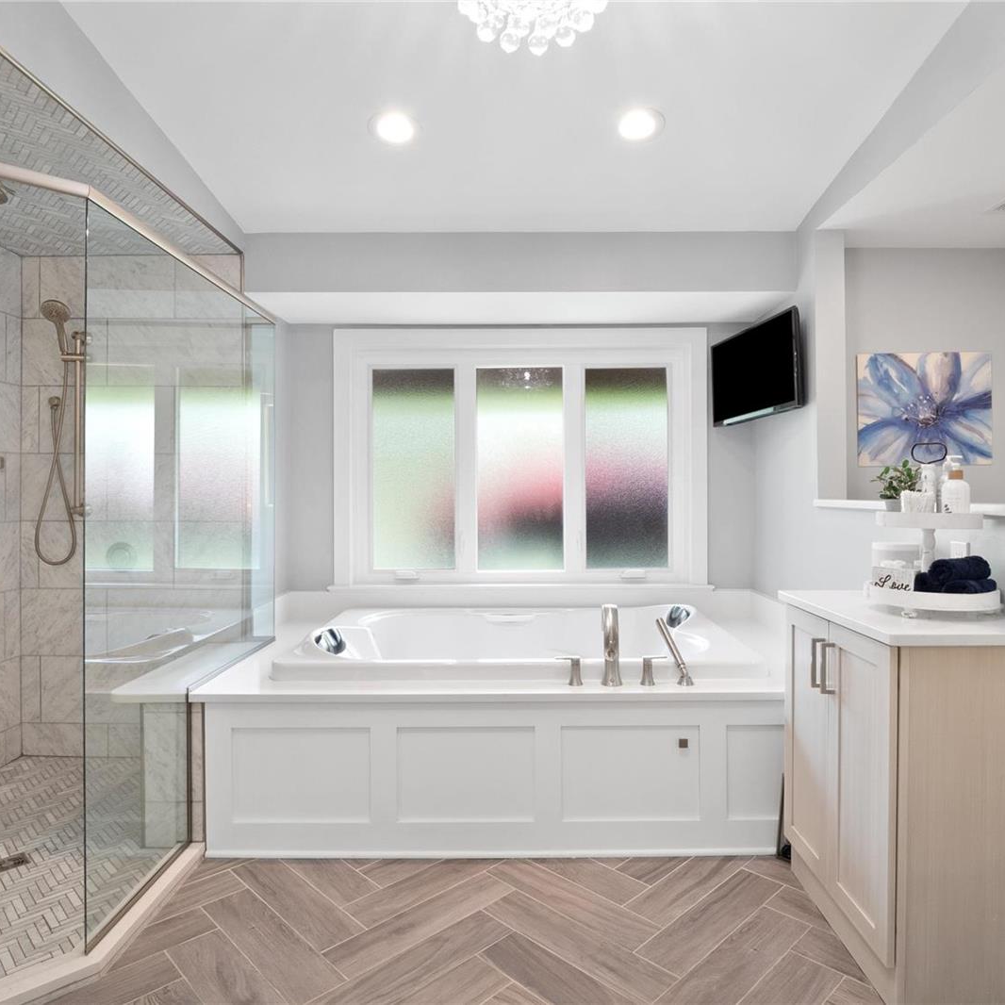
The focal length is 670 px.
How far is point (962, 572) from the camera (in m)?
1.737
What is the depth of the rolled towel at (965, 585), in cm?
178.2
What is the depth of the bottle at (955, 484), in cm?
176.8
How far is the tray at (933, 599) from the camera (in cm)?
183.3
